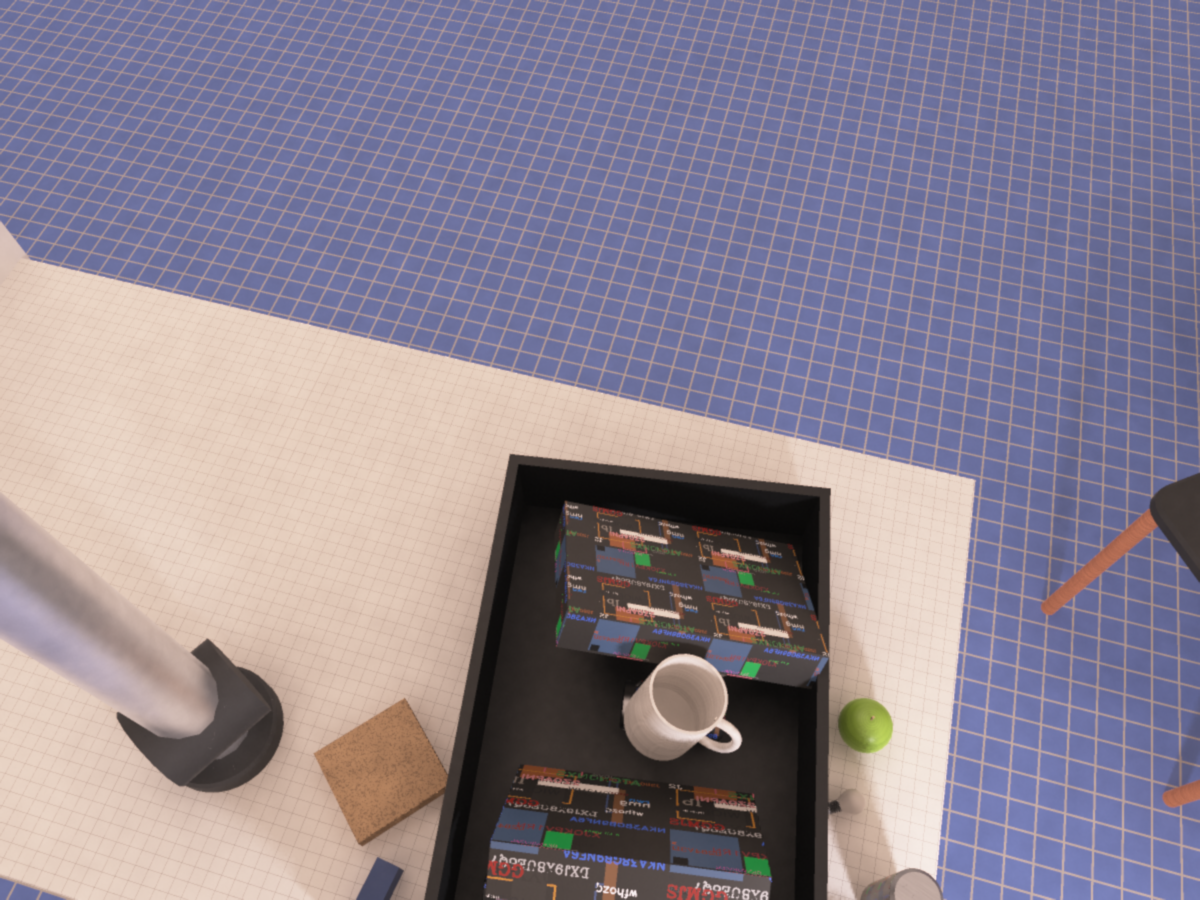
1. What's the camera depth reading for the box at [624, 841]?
Approx. 956 millimeters.
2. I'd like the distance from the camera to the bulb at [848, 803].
Approx. 1105 millimeters.
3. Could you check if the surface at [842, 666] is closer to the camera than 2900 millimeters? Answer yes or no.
Yes.
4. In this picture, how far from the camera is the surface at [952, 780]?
Approx. 1733 millimeters.
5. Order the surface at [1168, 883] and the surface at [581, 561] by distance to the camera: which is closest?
The surface at [581, 561].
